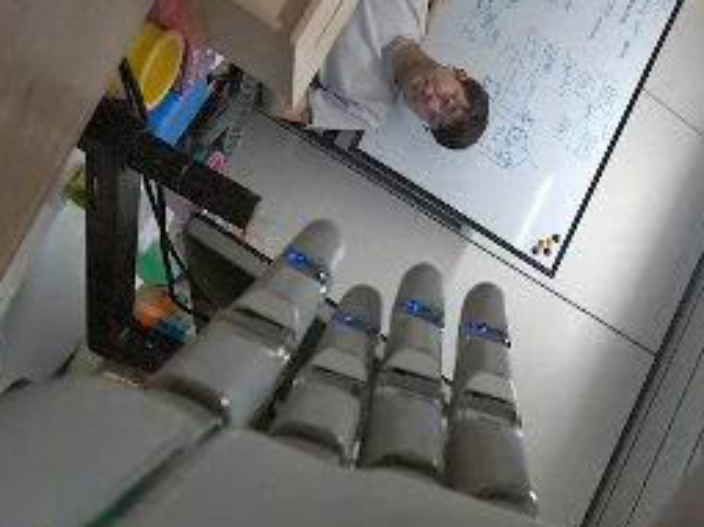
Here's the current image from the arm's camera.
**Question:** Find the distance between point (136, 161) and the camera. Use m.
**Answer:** 0.62 m

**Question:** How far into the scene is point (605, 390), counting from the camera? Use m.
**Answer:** 2.32 m

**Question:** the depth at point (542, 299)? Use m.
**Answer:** 2.30 m

